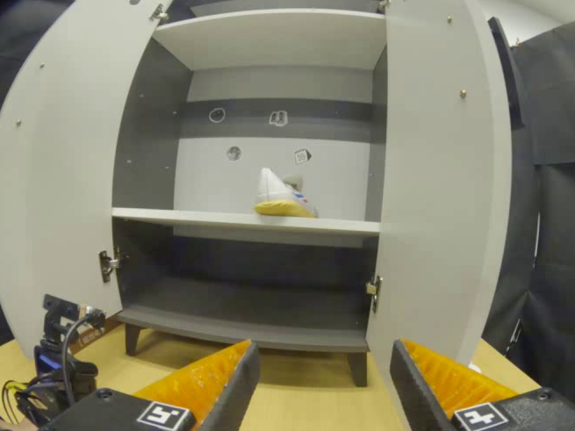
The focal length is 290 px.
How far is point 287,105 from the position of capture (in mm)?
650

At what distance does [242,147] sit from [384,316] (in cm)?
54.4

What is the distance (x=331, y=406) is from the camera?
34.0 centimetres

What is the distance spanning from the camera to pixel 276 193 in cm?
39.1

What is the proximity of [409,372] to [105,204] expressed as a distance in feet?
1.616

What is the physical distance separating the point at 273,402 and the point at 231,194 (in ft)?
1.726

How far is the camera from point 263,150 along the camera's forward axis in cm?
66.7

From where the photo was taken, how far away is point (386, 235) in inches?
13.38

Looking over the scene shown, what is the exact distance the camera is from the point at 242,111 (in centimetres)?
66.5

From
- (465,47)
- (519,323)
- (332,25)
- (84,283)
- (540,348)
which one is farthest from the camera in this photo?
(519,323)

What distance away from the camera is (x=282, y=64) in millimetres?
630

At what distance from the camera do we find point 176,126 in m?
0.653

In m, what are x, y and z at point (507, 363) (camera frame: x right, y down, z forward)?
(0.508, 0.390, 0.415)

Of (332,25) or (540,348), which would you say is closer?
(332,25)

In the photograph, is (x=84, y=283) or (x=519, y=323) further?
(x=519, y=323)

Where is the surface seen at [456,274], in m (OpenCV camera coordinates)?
(0.111, 0.043, 0.157)

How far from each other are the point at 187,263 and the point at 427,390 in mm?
670

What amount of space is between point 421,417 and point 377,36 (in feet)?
2.068

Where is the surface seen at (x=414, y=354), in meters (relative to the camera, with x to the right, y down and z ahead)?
(0.062, 0.078, 0.113)

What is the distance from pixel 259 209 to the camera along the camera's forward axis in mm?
394

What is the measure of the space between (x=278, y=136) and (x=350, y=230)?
0.386 metres

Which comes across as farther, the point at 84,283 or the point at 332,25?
the point at 332,25

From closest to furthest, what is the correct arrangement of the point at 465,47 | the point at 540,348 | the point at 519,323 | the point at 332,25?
1. the point at 465,47
2. the point at 332,25
3. the point at 540,348
4. the point at 519,323
